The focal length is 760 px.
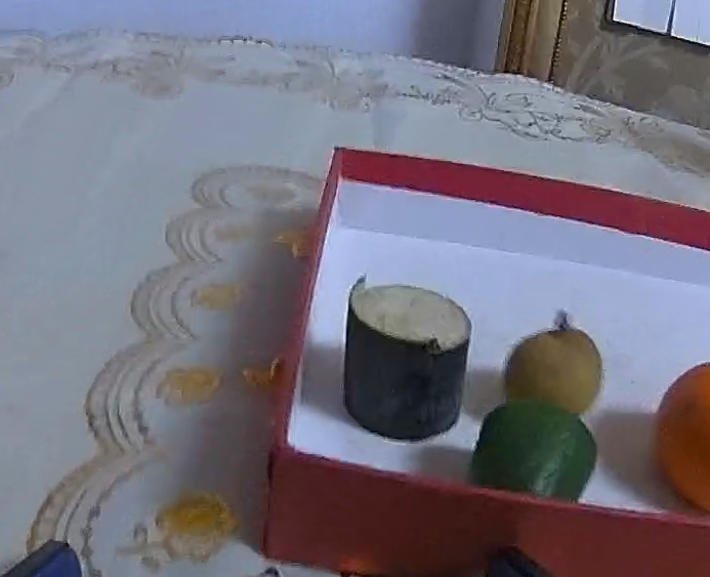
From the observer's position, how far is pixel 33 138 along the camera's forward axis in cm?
37.8

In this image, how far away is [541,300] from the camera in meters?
0.282

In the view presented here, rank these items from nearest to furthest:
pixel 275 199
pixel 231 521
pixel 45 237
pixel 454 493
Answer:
1. pixel 454 493
2. pixel 231 521
3. pixel 45 237
4. pixel 275 199

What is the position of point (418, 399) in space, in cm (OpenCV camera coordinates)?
(1.7, 2.8, 19.6)

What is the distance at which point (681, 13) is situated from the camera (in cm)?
85.1

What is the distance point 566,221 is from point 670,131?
0.342 m

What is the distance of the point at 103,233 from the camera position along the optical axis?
0.956ft

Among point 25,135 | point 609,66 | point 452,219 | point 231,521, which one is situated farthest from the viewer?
point 609,66

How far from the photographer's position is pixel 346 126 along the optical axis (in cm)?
44.1

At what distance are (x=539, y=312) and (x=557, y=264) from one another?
44 millimetres

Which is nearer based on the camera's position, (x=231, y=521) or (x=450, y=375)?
(x=231, y=521)

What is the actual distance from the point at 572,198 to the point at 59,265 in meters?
0.204

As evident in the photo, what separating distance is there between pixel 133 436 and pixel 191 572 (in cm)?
4.9

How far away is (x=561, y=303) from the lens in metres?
0.282

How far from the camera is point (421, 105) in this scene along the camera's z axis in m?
0.488

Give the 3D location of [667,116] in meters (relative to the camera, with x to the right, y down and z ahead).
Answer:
(0.408, -0.230, 0.923)

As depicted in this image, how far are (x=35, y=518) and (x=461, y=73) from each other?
0.541 metres

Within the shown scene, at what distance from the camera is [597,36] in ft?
2.822

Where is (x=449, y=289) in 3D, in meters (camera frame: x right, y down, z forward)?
(0.035, 0.000, 0.280)

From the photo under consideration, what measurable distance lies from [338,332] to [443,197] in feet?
0.303

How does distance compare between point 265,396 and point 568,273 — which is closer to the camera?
point 265,396

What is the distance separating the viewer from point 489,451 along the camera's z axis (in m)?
0.172

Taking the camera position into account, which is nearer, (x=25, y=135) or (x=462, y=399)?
(x=462, y=399)
